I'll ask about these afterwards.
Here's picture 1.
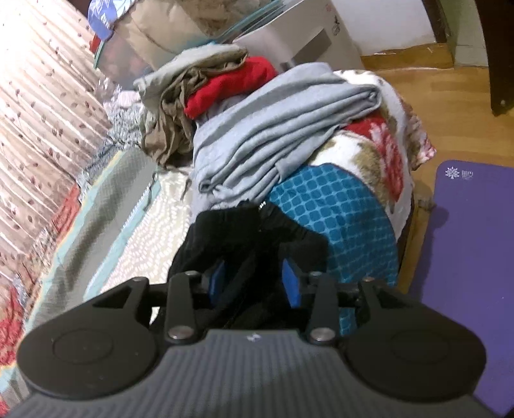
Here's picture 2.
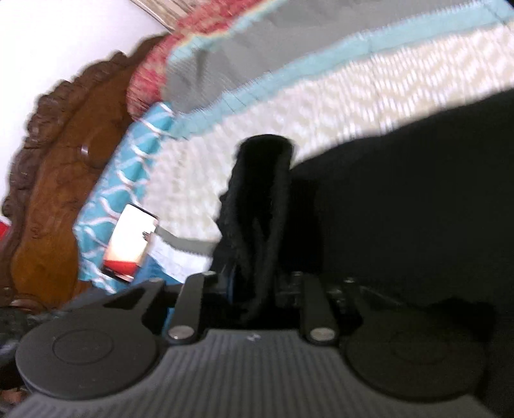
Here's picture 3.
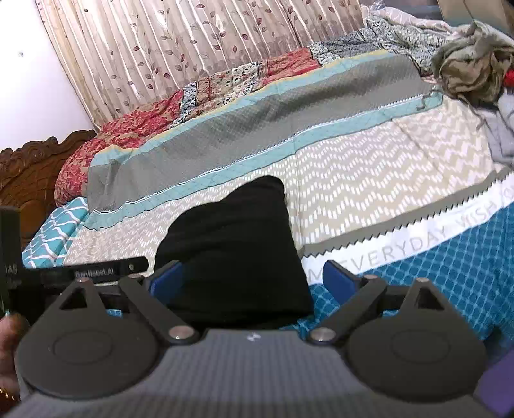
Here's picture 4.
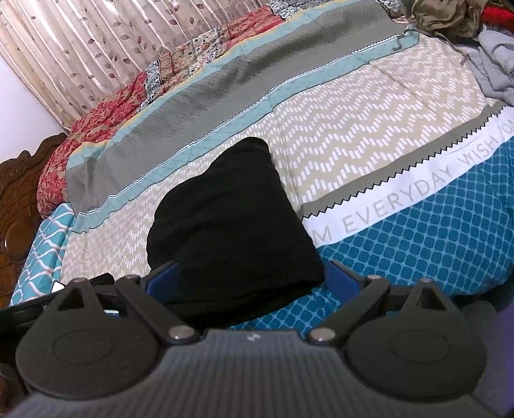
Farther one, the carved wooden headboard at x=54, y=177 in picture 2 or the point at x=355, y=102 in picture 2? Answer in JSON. {"value": "carved wooden headboard at x=54, y=177 in picture 2"}
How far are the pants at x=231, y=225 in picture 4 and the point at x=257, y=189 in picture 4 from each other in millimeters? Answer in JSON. {"value_mm": 47}
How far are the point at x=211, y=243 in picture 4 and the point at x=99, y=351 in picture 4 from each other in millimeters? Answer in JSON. {"value_mm": 193}
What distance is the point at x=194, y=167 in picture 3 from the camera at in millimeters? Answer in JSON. {"value_mm": 722}
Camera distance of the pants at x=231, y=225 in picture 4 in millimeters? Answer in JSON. {"value_mm": 234}
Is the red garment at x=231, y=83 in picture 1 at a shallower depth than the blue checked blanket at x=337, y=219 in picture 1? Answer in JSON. {"value": false}
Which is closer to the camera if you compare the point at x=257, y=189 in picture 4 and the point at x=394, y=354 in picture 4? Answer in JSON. {"value": "point at x=394, y=354 in picture 4"}
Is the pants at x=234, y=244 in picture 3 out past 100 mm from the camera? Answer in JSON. {"value": true}
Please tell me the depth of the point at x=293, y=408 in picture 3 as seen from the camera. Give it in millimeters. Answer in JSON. {"value_mm": 33}
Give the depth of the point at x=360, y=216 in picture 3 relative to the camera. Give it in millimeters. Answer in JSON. {"value_mm": 289}
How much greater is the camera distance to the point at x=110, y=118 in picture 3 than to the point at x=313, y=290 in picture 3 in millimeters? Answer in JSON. {"value_mm": 1159}
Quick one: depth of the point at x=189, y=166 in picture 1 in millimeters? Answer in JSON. {"value_mm": 474}
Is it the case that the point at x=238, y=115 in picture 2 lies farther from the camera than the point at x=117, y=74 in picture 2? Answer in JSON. {"value": false}
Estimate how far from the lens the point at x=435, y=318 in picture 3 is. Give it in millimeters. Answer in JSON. {"value_mm": 51}
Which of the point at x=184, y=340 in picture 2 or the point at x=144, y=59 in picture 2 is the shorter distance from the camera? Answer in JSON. {"value": "point at x=184, y=340 in picture 2"}
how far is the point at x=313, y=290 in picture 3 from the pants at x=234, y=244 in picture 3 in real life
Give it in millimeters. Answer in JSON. {"value_mm": 100}
